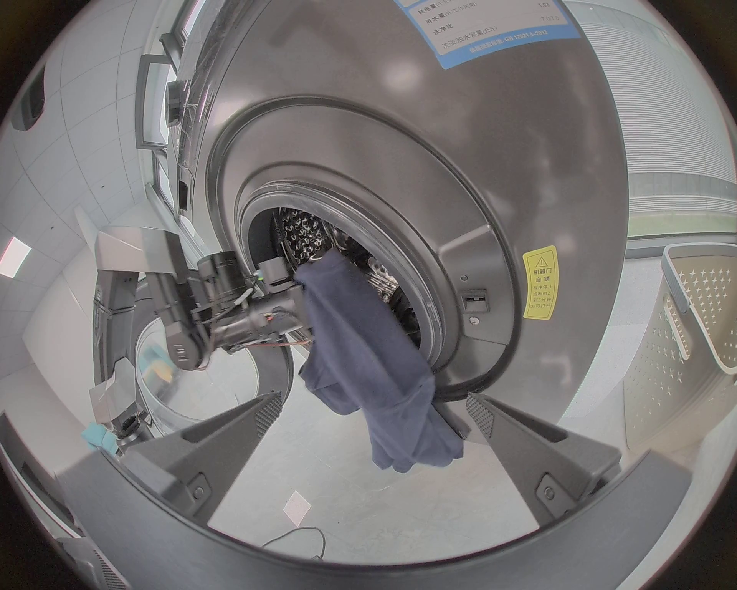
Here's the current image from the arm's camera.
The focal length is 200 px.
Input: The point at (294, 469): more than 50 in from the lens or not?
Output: No
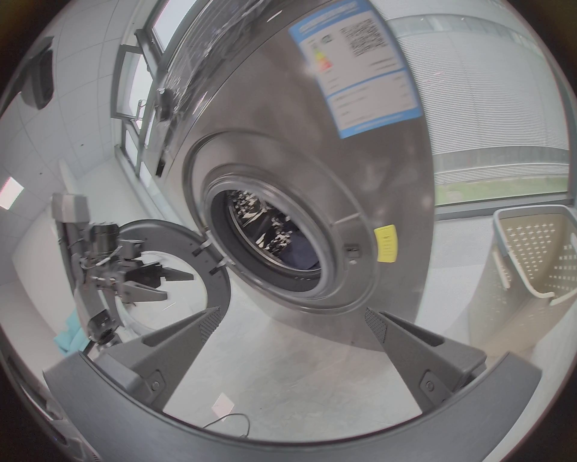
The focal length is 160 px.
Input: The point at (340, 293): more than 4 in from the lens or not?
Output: Yes
